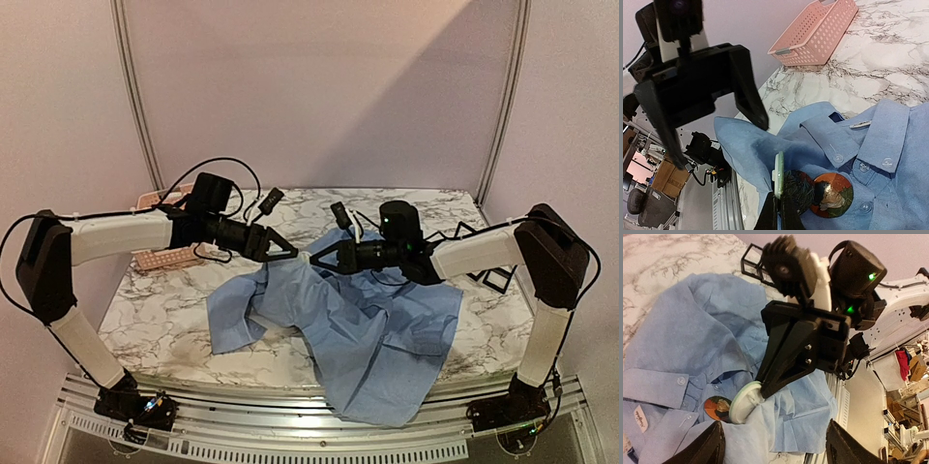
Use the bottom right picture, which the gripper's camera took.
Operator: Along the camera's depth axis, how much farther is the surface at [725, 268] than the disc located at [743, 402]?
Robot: Looks like 29.8 centimetres.
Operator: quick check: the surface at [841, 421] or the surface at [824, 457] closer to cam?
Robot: The surface at [824, 457] is nearer.
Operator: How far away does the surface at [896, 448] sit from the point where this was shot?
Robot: 66.9 centimetres from the camera.
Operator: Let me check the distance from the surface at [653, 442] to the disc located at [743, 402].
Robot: It's about 15.6 centimetres.
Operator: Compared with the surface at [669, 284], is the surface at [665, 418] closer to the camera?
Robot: Yes.
